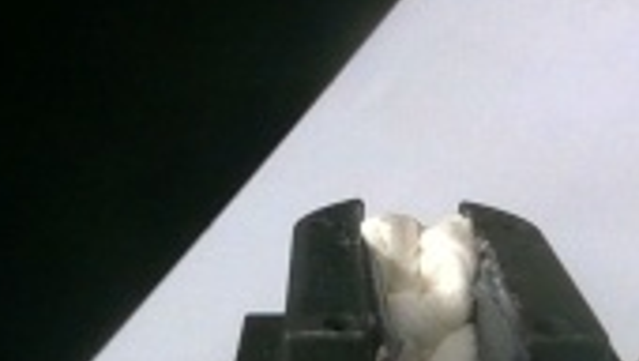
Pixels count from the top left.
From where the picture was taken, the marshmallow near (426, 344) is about 10.1 centimetres away.
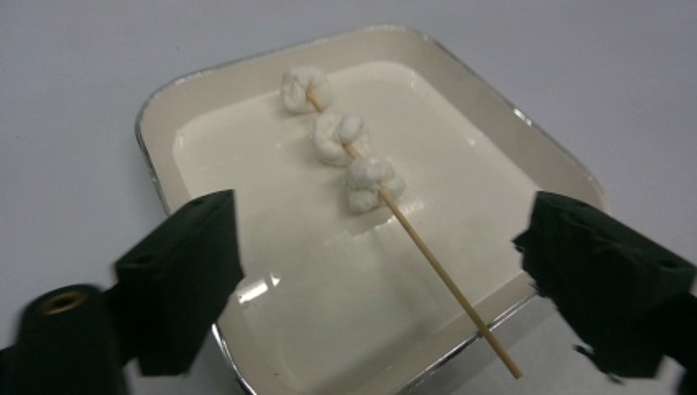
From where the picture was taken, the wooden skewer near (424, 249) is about 13.3 centimetres away.
